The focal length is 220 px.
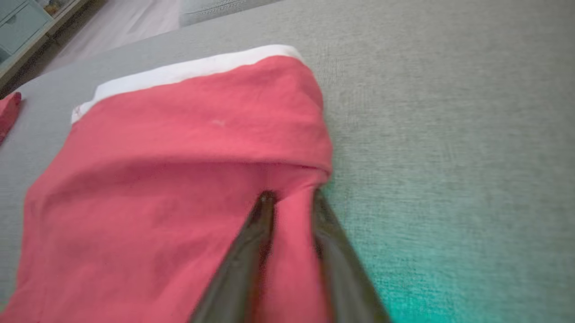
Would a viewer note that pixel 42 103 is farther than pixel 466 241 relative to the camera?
Yes

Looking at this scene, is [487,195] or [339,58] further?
[339,58]

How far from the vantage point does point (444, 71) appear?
13.0cm

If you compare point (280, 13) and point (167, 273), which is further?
point (280, 13)

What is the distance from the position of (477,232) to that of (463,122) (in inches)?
2.26

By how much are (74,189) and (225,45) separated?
0.17 metres

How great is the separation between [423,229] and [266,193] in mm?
70

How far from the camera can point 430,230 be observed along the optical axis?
0.309ft

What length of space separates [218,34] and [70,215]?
213mm

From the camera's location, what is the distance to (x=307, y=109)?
0.349 ft

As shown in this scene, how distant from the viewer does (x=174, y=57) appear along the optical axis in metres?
0.22

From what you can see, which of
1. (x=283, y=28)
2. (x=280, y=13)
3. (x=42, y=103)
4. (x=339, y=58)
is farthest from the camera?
(x=42, y=103)

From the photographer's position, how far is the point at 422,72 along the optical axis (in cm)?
13.4

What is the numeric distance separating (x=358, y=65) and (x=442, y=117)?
0.213ft

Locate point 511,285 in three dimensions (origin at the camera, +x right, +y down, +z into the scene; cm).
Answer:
(8.5, 4.0, 8.0)

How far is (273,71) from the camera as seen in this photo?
0.363ft

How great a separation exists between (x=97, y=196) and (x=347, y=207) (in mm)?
124

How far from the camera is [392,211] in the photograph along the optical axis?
0.332 feet

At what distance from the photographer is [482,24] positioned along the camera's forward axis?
144 mm

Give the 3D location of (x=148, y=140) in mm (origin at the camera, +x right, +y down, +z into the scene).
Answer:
(-69, -20, 108)

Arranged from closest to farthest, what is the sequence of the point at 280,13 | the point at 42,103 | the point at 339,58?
the point at 339,58 < the point at 280,13 < the point at 42,103

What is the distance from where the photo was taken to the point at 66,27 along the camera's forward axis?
1945 millimetres

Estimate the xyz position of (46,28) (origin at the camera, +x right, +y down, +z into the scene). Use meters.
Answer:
(-1.833, -1.150, 1.539)
